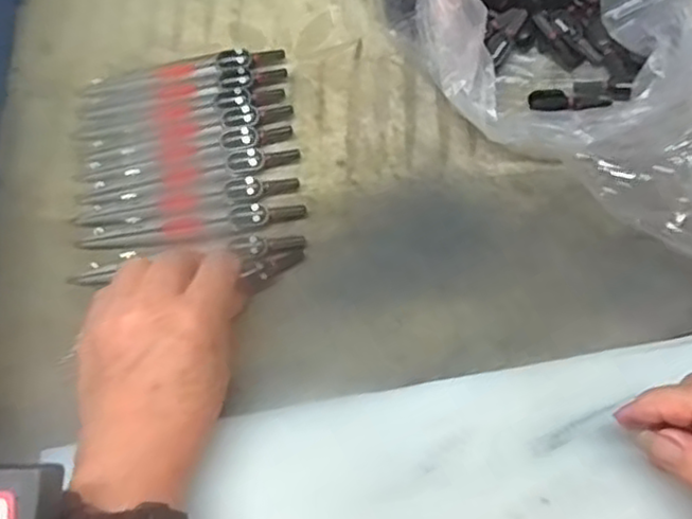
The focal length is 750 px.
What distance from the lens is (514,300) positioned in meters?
0.404

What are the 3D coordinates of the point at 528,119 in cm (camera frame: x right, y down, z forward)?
(11.0, -8.4, 43.8)

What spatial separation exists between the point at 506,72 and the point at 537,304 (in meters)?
0.161

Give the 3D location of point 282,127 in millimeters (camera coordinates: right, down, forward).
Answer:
(-37, -82, 468)

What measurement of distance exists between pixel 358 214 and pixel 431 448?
143 mm

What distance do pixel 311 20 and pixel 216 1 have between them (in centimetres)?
6.7

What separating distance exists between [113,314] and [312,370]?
10.3 centimetres

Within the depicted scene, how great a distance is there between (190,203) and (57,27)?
186 millimetres

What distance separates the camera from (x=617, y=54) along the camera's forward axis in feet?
1.514

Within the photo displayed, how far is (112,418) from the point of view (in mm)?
342

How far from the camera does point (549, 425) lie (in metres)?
0.364

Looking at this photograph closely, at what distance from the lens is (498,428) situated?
1.200 feet

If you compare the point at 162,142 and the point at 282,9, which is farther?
the point at 282,9

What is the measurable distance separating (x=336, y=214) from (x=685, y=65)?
0.725 ft

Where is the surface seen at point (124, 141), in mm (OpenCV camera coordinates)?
(-133, -72, 473)

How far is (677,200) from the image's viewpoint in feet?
1.269

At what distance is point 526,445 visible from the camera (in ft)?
1.186

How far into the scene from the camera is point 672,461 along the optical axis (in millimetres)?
318

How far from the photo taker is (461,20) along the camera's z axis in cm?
40.8
